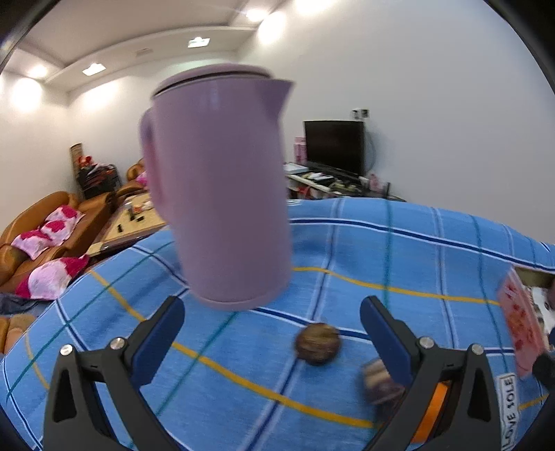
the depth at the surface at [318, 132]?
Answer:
approximately 179.2 centimetres
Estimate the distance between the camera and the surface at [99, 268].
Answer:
approximately 23.4 centimetres
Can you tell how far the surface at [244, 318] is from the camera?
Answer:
approximately 20.3 centimetres
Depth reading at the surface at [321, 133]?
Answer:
approximately 175.6 centimetres
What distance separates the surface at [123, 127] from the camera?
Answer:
approximately 285.4 centimetres
